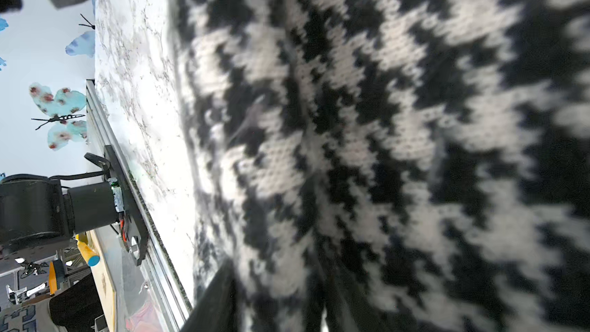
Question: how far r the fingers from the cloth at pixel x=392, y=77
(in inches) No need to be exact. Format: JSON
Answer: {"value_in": 3}

